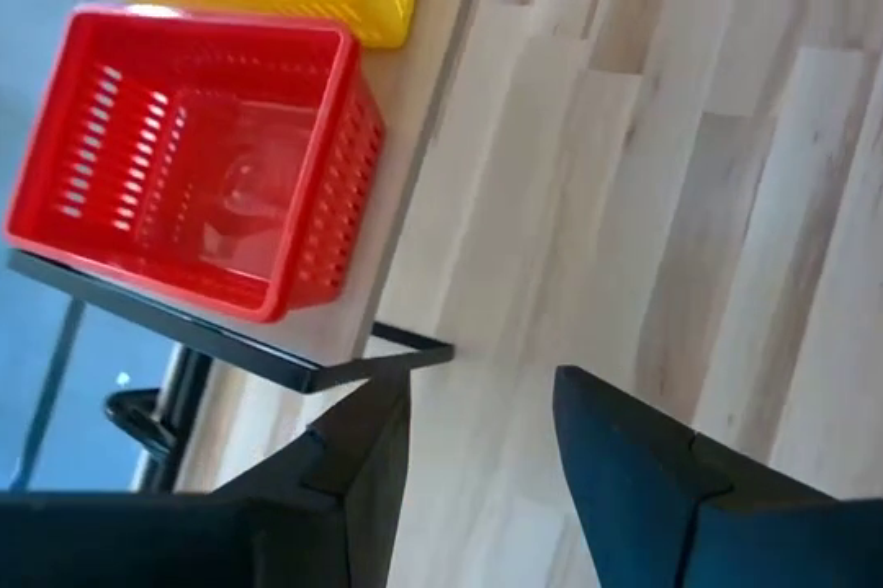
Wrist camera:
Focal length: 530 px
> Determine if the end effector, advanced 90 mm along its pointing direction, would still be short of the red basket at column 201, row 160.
yep
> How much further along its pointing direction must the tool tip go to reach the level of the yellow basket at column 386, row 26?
173 mm
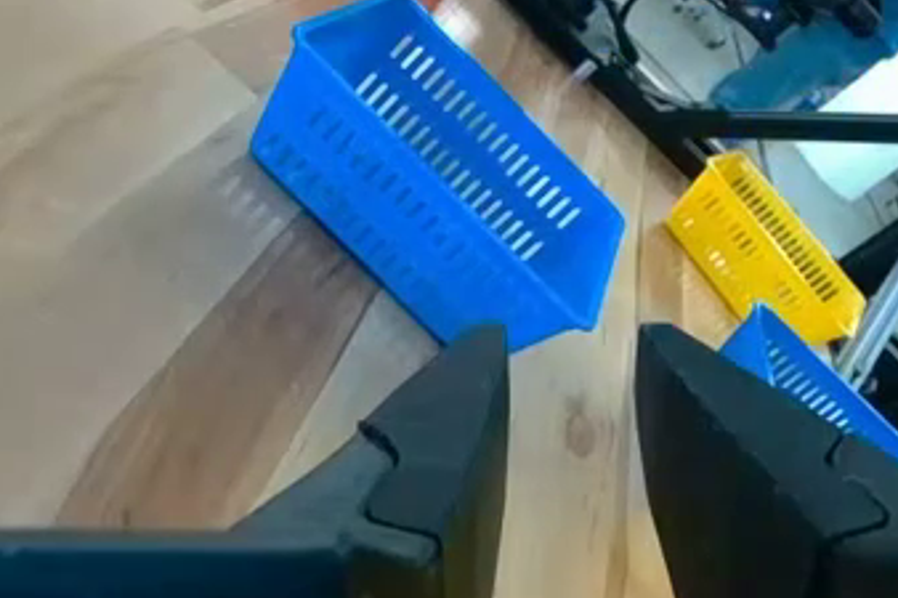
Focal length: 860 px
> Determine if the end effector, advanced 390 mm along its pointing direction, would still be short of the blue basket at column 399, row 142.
nope
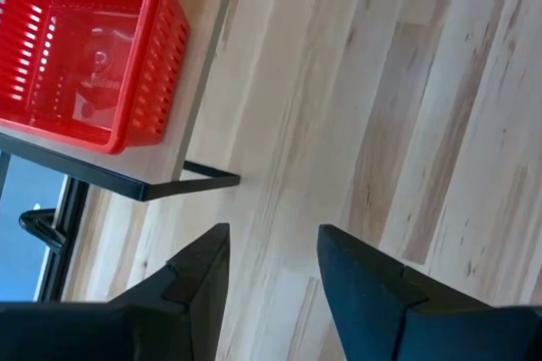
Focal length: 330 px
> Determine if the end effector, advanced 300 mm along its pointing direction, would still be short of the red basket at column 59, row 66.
nope
